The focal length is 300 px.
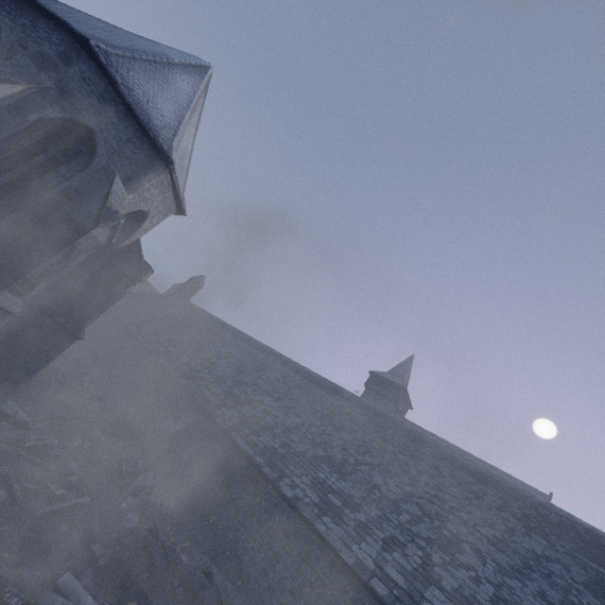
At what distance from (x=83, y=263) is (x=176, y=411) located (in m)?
9.05

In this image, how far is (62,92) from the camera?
22.7 feet

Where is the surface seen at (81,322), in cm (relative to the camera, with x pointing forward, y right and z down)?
(962, -702, 65)

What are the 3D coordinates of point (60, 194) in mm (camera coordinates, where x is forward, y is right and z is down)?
(7426, -5952, -2657)

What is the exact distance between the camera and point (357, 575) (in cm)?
806

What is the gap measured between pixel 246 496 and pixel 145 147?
11793mm

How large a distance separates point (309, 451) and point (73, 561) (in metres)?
9.01

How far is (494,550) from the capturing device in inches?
376

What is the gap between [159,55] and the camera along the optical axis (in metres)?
9.18

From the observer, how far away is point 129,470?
32.3 ft

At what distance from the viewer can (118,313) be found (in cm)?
2697

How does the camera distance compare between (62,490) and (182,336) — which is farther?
(182,336)

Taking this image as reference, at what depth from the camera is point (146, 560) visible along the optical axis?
5941 millimetres

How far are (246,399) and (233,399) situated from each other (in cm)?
70

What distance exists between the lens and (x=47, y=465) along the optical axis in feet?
21.9

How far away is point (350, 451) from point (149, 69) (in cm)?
1541

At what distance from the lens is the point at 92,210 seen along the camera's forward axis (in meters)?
7.50

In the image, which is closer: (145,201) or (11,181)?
(11,181)

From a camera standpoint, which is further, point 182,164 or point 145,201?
point 182,164

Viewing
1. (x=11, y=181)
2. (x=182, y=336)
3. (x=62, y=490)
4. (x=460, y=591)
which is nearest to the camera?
(x=62, y=490)

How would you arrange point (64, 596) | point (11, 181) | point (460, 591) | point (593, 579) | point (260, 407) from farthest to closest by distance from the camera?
point (260, 407) > point (593, 579) > point (460, 591) > point (11, 181) > point (64, 596)

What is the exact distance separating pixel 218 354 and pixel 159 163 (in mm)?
15636

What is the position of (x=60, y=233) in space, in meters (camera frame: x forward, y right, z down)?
(7.17, -5.75, -1.65)
